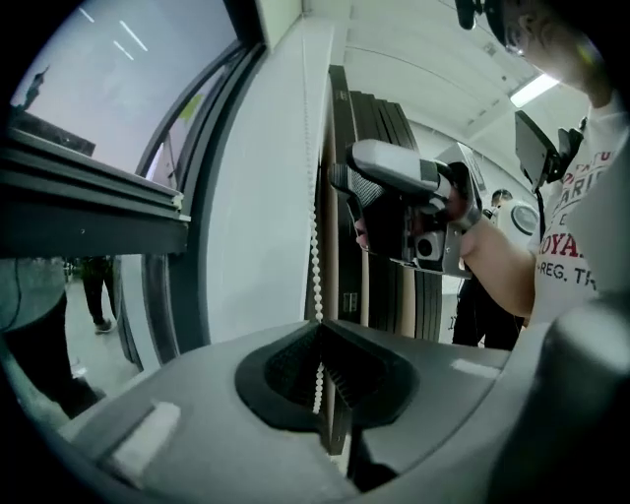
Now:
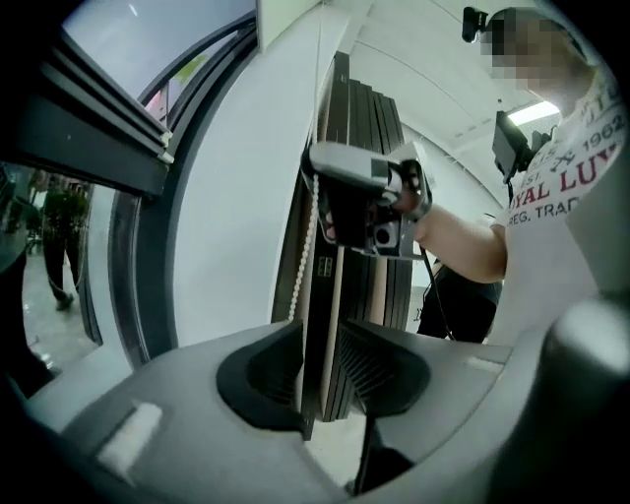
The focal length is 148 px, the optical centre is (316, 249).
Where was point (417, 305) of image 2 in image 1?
[450, 313]
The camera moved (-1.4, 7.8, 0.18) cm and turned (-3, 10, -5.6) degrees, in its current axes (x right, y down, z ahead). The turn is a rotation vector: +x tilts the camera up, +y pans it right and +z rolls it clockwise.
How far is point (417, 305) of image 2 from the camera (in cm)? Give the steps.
Match in image 1: (450, 313)
Lens distortion: too large to triangulate
Depth ≈ 110.6 cm
